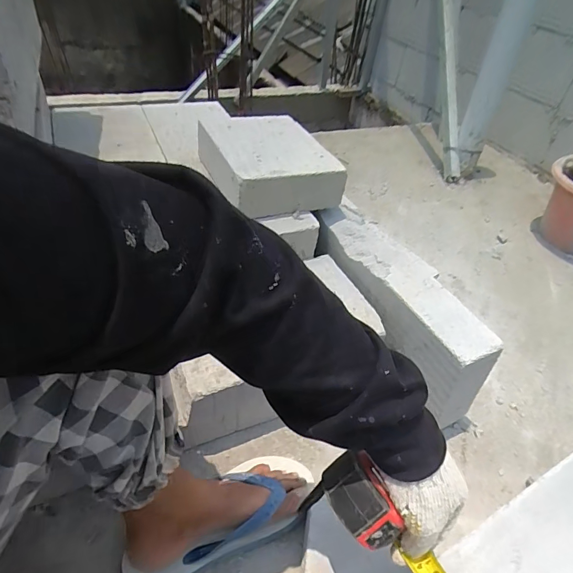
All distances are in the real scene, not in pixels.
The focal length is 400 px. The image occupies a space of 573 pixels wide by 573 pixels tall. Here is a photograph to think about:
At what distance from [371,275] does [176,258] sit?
49.9 centimetres

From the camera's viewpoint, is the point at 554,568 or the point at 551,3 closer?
the point at 554,568

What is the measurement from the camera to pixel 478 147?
4.064ft

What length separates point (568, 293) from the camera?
0.96m

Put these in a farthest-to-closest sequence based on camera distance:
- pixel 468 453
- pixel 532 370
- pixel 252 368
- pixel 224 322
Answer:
pixel 532 370, pixel 468 453, pixel 252 368, pixel 224 322

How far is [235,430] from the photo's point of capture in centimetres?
62.0

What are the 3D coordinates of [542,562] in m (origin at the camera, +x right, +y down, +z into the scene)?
(0.253, 0.273, 0.397)

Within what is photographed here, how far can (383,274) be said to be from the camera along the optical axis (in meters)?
0.64

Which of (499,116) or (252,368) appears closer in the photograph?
(252,368)

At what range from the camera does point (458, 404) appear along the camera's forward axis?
0.62 m

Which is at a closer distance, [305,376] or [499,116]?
[305,376]

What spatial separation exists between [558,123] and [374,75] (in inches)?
38.55

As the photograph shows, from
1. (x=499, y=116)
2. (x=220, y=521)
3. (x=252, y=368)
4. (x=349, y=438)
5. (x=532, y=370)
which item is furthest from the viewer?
(x=499, y=116)

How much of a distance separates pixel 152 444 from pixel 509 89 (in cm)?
155.2

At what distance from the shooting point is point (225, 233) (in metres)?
0.20

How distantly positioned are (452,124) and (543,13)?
0.40m

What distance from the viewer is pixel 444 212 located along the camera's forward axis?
1.17 m

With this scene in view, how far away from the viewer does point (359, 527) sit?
0.31 meters

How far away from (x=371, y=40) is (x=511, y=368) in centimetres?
168.5

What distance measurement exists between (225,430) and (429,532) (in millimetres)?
369

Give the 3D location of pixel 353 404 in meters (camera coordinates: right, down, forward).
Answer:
(0.044, 0.077, 0.263)

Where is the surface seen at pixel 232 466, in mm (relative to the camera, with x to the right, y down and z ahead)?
(-80, 267, 595)

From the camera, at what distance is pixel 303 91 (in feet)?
6.94
